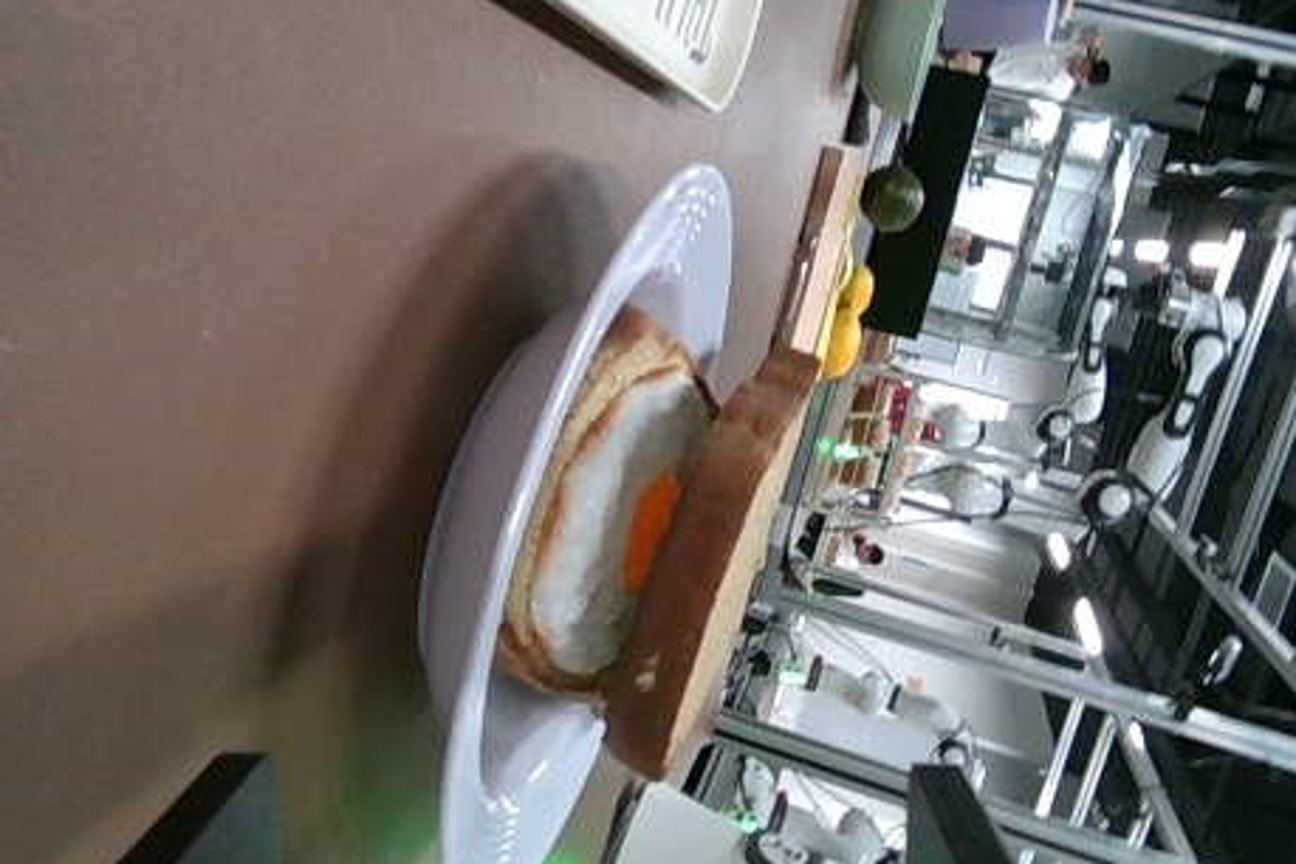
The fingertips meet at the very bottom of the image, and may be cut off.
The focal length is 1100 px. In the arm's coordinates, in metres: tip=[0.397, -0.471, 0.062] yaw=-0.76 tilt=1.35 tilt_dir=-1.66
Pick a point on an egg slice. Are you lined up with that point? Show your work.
Egg slice: at (602, 526)
Where the gripper would land if lowered vertically: (185, 675)
Gap right in the image ≈ 0.089 m
Gap up in the image ≈ -0.084 m (measured in the arm's xy plane; from this camera angle, the point appears above the landing spot)
Image right, in the arm's axes = (cos(yaw), sin(yaw)) = (cos(-0.76), sin(-0.76)) = (0.725, -0.689)
Image up, in the arm's axes = (-sin(yaw), cos(yaw)) = (0.689, 0.725)
Move = gap right × image right + gap up × image up = 0.089 × (0.725, -0.689) + (-0.084) × (0.689, 0.725) = (0.007, -0.122) m
Goal = tip + move = (0.397, -0.471) + (0.007, -0.122) = (0.404, -0.593) m
Distance to move = √(0.007² + (-0.122)²) = 0.122 m
Lined up (within 0.02 m)? 0.122 ≥ 0.02, so no
